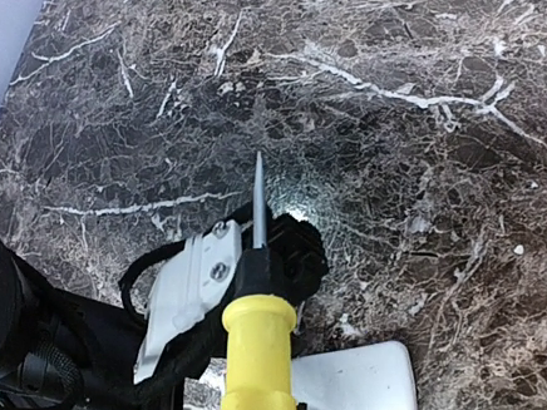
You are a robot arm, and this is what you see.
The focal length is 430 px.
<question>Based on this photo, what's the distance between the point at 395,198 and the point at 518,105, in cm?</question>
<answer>~10.4 centimetres</answer>
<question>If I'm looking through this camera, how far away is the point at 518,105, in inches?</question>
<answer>~9.5 inches</answer>
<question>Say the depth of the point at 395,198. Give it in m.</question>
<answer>~0.271 metres</answer>
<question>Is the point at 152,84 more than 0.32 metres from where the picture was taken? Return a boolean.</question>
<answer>true</answer>
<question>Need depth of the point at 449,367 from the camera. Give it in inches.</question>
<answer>~9.0 inches</answer>
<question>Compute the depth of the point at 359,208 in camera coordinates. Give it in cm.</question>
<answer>~28.1 centimetres</answer>
